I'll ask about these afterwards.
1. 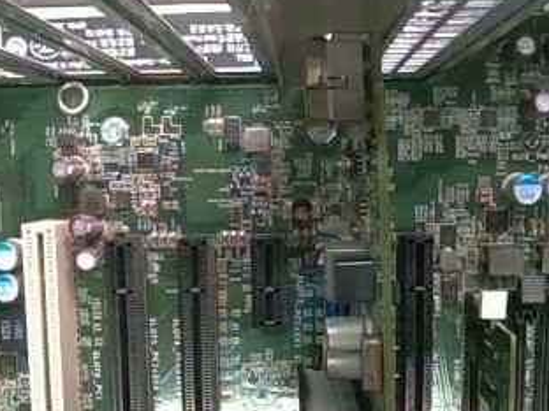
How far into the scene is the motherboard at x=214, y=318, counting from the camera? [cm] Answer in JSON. {"estimate_cm": 19.9}
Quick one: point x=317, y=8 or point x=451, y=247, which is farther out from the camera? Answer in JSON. {"estimate": "point x=451, y=247"}
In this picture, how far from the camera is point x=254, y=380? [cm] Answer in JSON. {"estimate_cm": 20.0}
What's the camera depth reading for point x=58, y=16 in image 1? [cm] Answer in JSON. {"estimate_cm": 11.9}
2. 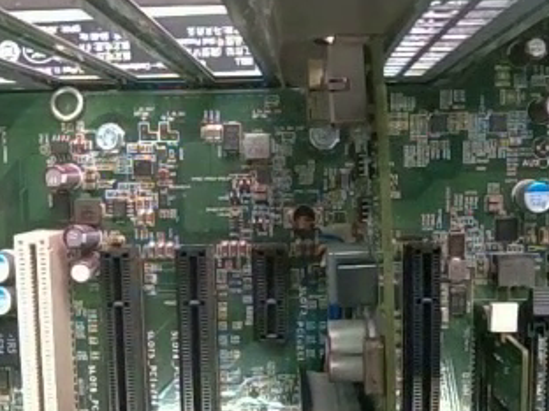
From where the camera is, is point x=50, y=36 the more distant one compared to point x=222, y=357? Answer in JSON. {"estimate": false}
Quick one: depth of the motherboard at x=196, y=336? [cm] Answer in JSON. {"estimate_cm": 19.2}
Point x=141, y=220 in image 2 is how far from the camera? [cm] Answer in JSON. {"estimate_cm": 19.2}
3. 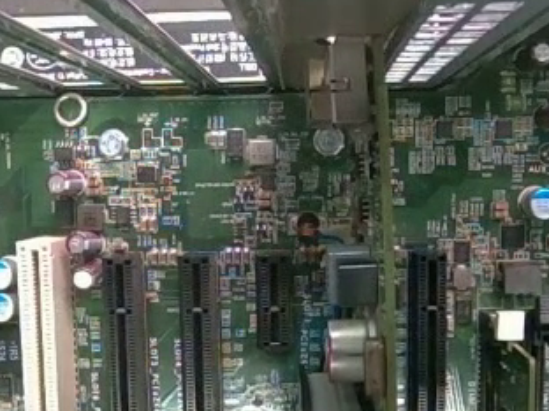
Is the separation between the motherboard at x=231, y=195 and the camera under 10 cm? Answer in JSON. {"estimate": false}
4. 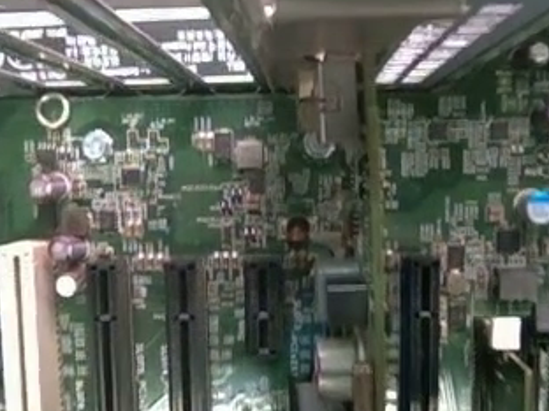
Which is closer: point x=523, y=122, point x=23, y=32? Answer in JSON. {"estimate": "point x=23, y=32"}
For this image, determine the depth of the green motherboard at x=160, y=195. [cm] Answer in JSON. {"estimate_cm": 18.5}
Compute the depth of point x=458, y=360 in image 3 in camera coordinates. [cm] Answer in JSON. {"estimate_cm": 18.7}
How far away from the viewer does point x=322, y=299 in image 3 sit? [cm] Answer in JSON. {"estimate_cm": 18.9}
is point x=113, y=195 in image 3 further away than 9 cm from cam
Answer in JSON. {"estimate": true}
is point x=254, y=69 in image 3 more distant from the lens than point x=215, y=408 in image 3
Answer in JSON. {"estimate": false}
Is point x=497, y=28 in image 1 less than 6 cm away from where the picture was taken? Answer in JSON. {"estimate": false}
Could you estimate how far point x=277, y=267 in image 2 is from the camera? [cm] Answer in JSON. {"estimate_cm": 18.7}
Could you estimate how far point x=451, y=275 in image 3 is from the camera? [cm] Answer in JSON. {"estimate_cm": 18.6}
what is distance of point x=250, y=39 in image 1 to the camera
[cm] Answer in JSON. {"estimate_cm": 13.3}
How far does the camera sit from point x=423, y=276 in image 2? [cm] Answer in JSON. {"estimate_cm": 18.3}
